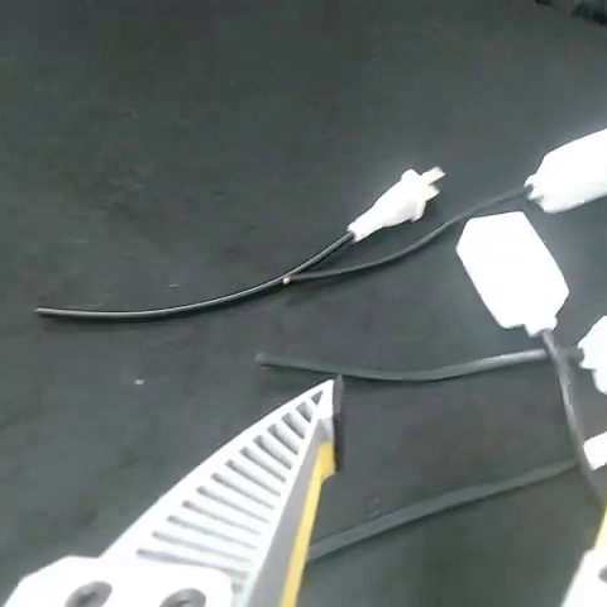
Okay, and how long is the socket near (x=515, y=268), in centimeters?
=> 5.5
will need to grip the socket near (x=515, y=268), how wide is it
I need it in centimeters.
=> 3.3
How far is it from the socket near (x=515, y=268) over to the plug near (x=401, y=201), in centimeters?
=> 5.5
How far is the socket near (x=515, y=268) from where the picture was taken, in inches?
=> 9.2
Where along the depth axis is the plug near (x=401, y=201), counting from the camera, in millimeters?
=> 244
